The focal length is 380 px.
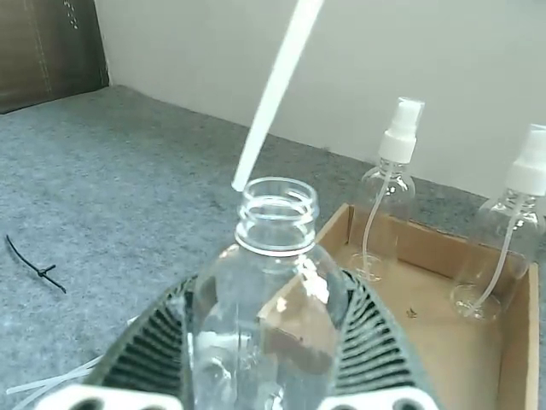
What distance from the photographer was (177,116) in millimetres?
612

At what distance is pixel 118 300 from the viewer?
0.295 m

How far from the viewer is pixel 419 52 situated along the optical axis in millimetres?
416

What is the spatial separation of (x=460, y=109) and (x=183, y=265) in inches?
12.99

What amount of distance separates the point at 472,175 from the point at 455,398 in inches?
10.93

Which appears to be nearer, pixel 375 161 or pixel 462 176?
pixel 462 176

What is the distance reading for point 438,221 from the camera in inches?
15.66

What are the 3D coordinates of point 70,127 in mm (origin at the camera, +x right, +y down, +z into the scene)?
(-308, -113, 561)

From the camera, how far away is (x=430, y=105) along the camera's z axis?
43.3 cm

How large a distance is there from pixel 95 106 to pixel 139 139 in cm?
16.3

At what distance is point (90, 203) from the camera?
0.401 m

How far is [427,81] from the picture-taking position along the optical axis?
42.4cm

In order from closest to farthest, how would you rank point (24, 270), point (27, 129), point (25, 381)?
point (25, 381) → point (24, 270) → point (27, 129)

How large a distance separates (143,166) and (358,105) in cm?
27.6

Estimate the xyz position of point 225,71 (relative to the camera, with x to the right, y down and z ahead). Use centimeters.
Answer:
(-8.4, -19.8, 56.8)

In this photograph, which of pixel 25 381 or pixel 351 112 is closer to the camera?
pixel 25 381

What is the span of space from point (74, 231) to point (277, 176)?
224 millimetres

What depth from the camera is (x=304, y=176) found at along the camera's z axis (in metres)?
0.468

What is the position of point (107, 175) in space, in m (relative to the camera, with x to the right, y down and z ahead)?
(-0.204, -0.035, 0.451)

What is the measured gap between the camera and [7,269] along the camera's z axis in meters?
0.317

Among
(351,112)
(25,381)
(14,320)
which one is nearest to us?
(25,381)

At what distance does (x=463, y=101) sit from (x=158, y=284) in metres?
0.357

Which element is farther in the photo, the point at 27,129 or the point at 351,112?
the point at 27,129
